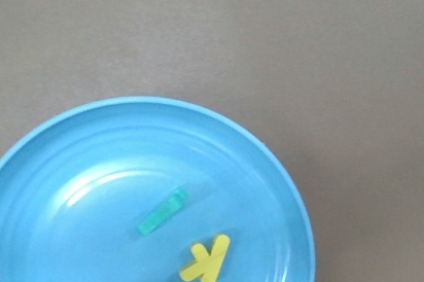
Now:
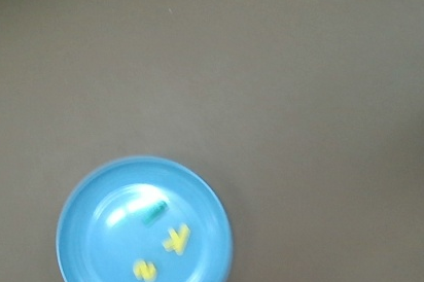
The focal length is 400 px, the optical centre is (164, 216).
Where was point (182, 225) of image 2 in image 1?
[216, 236]
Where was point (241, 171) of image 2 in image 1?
[325, 124]
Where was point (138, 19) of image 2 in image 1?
out of view
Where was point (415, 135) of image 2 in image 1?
out of view
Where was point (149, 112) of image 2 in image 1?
out of view
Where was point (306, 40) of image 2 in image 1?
out of view
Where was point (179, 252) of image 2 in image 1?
out of view
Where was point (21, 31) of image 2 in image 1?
out of view
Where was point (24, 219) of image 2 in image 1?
out of view
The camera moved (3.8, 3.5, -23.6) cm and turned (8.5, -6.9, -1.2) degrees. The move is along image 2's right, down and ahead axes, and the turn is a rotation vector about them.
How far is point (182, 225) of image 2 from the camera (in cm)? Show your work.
Same point in image 1: (216, 236)
Lens distortion: small
With the camera's turn undone = (216, 236) rotated by (-8.5, 6.9, 1.2) degrees = (267, 299)
Parallax in x = 267 − 182 = 85 px
Pixels from centre = 267 − 164 = 103 px
Depth = (focal length × move right − pixels from centre × move ahead) / parallax = (400 × 3.8 − 103 × (-23.6)) / 85 = (1520 − (-2430.8)) / 85 = 3950.8 / 85 = 46.5 cm
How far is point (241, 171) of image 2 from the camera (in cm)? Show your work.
Same point in image 1: (325, 124)
Lens distortion: small
With the camera's turn undone = (325, 124) rotated by (-8.5, 6.9, 1.2) degrees = (381, 185)
Parallax in x = 381 − 241 = 140 px
Pixels from centre = 381 − 164 = 217 px
Depth = (focal length × move right − pixels from centre × move ahead) / parallax = (400 × 3.8 − 217 × (-23.6)) / 140 = (1520 − (-5121.2)) / 140 = 6641.2 / 140 = 47.4 cm
